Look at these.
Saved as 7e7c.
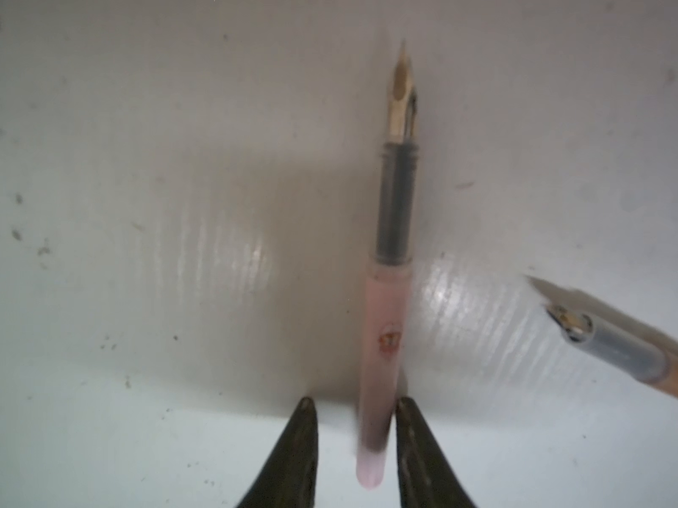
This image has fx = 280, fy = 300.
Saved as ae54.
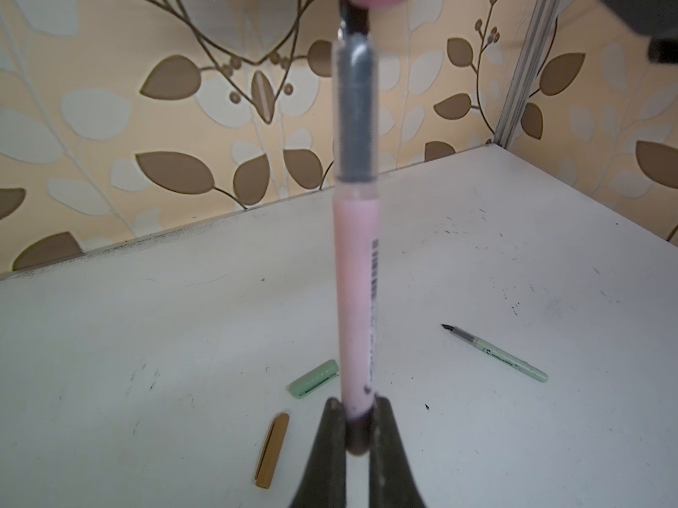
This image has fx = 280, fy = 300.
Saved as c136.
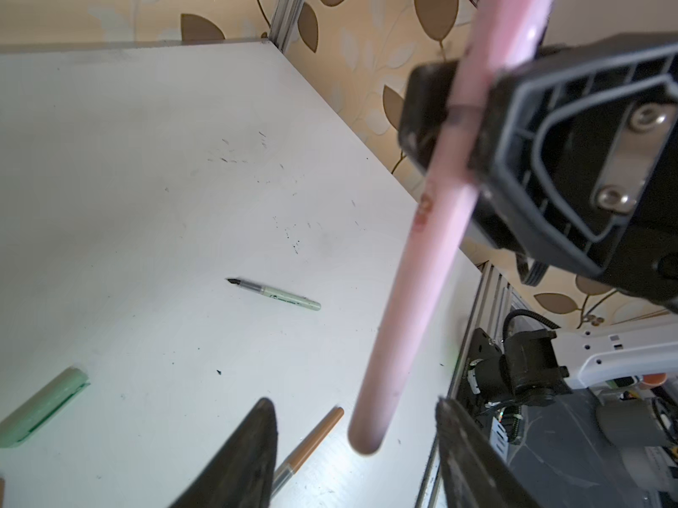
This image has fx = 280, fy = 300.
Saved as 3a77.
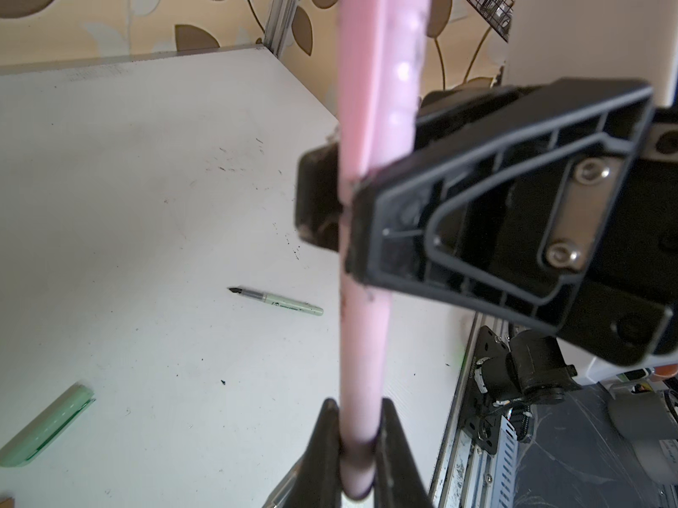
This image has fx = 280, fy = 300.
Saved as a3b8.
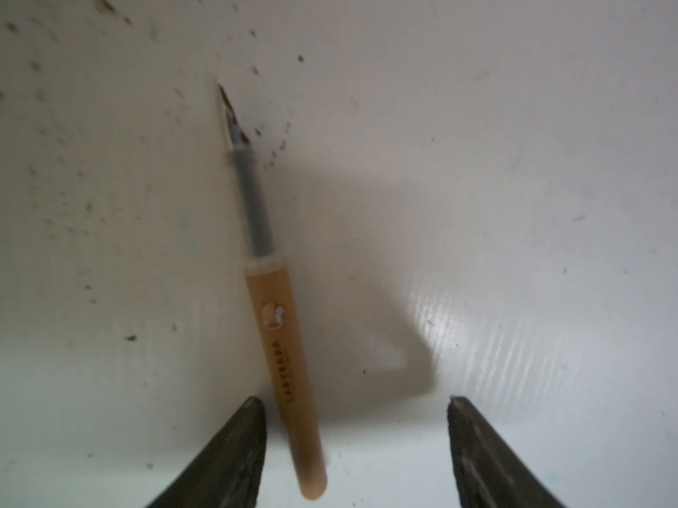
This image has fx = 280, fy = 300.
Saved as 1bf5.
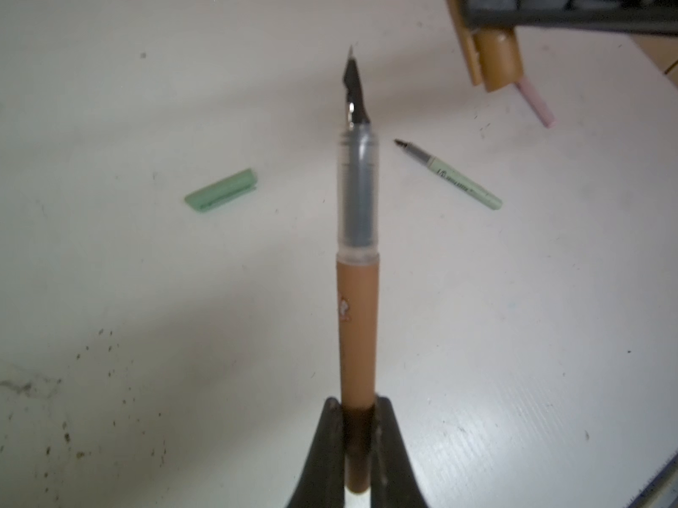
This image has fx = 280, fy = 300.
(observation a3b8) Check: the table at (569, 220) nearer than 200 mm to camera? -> yes
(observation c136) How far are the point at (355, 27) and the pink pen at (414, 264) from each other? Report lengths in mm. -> I get 718 mm.
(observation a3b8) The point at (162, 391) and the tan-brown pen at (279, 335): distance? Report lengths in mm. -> I'd say 45 mm.
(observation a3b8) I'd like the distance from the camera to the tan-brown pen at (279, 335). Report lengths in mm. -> Depth: 86 mm.
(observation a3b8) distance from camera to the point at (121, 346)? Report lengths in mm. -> I'd estimate 91 mm.
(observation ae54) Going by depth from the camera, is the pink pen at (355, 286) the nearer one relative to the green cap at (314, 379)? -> yes
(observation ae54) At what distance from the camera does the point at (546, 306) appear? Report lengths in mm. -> Somewhere near 372 mm.
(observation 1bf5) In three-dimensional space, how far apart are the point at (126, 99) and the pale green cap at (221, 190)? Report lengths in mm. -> Approximately 136 mm.
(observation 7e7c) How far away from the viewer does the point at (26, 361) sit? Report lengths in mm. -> It's 92 mm away.
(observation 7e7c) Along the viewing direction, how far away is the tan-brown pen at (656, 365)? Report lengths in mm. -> Roughly 74 mm.
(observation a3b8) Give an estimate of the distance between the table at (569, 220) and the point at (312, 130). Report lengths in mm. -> Around 89 mm, point to point.
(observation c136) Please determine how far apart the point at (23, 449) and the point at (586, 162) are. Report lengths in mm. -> Somewhere around 380 mm.
